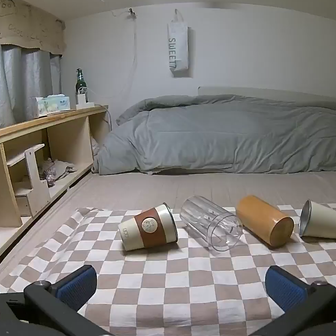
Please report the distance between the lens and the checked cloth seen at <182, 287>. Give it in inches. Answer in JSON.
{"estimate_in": 14.8}
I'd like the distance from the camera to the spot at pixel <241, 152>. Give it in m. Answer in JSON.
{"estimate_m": 1.187}
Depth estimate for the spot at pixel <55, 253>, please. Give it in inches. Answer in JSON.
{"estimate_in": 20.9}
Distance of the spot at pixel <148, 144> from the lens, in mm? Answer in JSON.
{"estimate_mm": 1195}
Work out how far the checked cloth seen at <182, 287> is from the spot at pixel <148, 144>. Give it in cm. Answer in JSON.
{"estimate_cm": 87.8}
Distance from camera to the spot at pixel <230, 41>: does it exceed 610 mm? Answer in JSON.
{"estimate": true}
